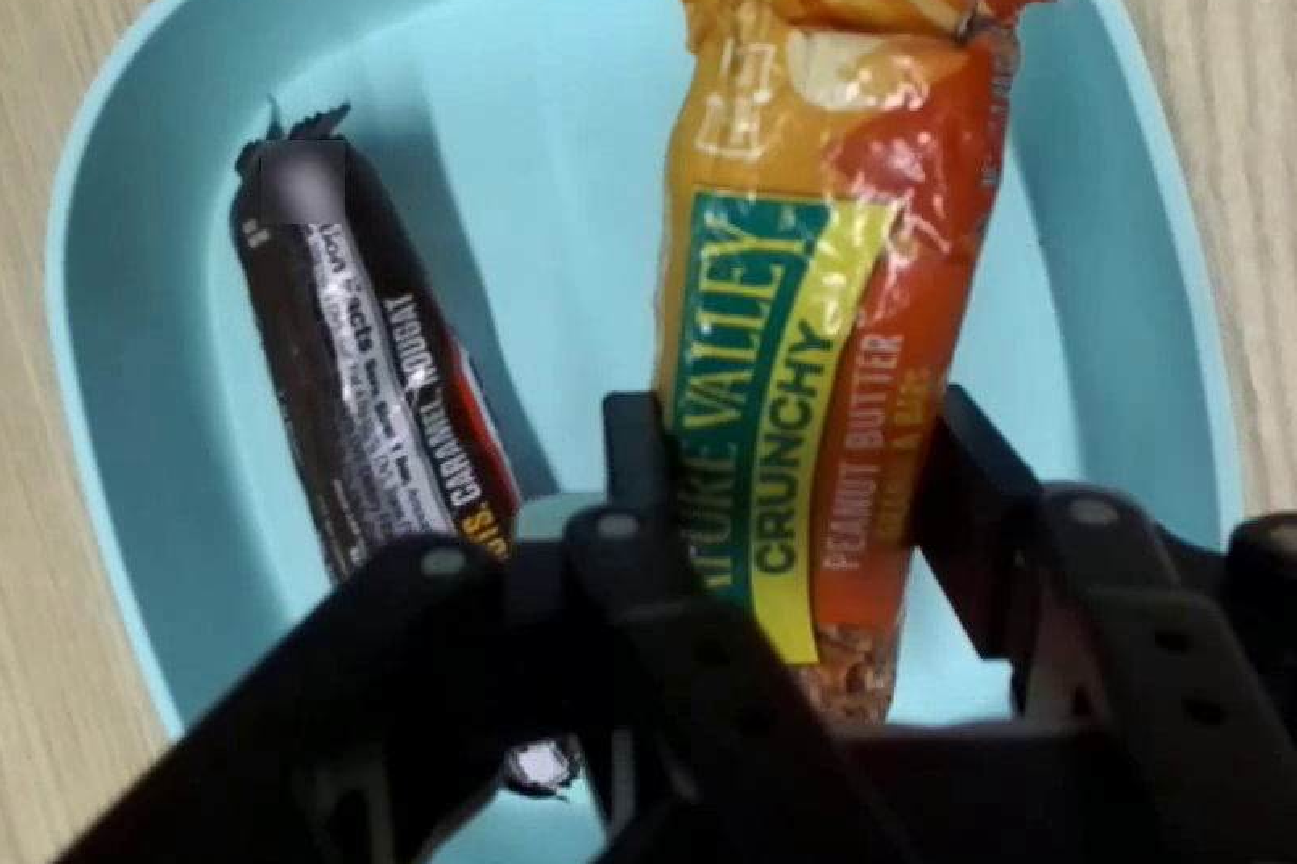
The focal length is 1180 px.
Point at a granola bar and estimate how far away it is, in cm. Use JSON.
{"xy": [819, 240], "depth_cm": 13.7}
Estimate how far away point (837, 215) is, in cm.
13.6
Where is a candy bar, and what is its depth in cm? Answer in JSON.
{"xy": [379, 384], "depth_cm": 19.8}
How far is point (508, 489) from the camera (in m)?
0.209
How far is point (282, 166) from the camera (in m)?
0.197
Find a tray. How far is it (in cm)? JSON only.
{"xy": [564, 160], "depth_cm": 21.8}
